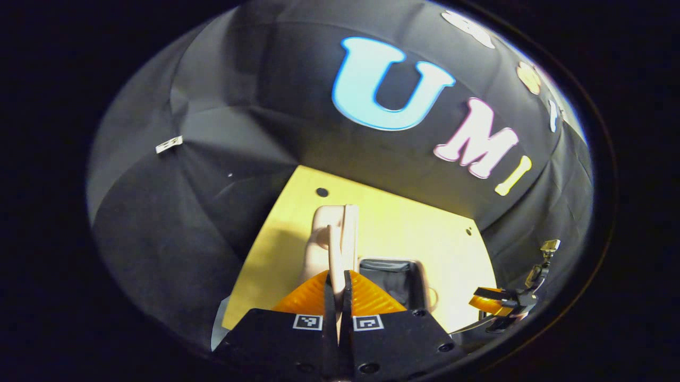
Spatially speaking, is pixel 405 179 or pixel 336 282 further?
pixel 405 179

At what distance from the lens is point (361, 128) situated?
49.3 centimetres

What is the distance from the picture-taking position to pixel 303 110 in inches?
18.20

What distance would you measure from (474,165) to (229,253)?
3.751 ft

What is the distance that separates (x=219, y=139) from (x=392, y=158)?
619 millimetres

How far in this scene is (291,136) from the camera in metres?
0.554

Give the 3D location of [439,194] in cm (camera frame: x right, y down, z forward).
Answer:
(42.8, -0.1, 68.4)

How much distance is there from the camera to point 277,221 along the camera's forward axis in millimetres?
507

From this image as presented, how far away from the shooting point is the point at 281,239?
1.526ft

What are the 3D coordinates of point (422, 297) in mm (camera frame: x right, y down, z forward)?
(221, 328, 359)

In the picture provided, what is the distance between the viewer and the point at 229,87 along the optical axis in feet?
1.191

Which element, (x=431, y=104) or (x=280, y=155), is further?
(x=280, y=155)

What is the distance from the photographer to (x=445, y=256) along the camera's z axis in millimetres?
580

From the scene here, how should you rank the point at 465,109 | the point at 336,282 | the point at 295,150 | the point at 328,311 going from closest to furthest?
the point at 328,311
the point at 336,282
the point at 465,109
the point at 295,150

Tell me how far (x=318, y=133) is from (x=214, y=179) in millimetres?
424

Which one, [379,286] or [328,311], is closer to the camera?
[328,311]

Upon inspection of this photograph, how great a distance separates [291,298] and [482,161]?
0.753 meters

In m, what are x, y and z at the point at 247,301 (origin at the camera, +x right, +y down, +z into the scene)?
(-0.236, 0.298, 0.292)

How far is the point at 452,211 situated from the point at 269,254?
86.1 centimetres

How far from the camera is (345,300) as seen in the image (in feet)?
0.299

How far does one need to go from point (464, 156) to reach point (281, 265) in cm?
72.8

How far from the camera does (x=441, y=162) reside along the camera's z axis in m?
0.553

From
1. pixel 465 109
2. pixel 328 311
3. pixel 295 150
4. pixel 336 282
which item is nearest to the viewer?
pixel 328 311
